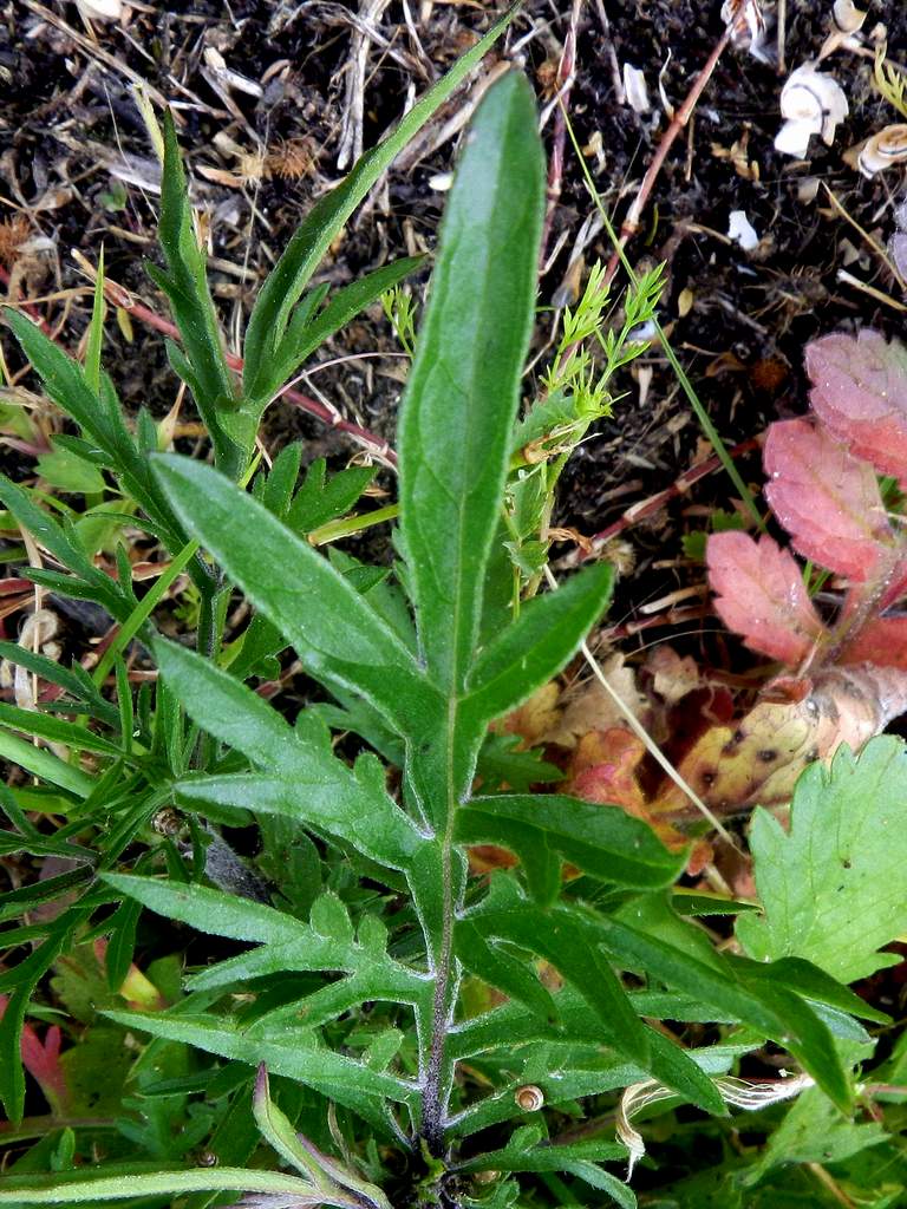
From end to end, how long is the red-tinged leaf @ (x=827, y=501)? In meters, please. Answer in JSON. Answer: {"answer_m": 0.026}
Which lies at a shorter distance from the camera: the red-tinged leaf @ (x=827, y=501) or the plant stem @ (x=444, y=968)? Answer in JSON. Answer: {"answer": "plant stem"}
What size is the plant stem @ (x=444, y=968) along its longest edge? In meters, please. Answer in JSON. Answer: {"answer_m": 0.049}
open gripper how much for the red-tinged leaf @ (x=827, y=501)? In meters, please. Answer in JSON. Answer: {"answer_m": 0.015}
